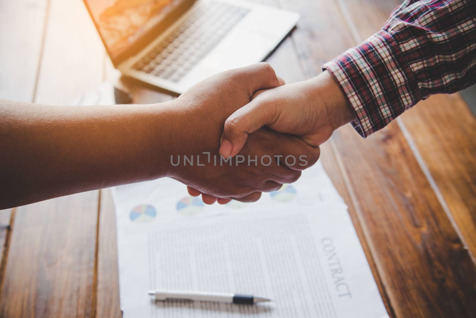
far object pixel (471,111) vs the pen:
Pixel (471,111)
distance from camera to pixel (445,159):
55 cm
pixel (137,117) distance to camera:
47 cm
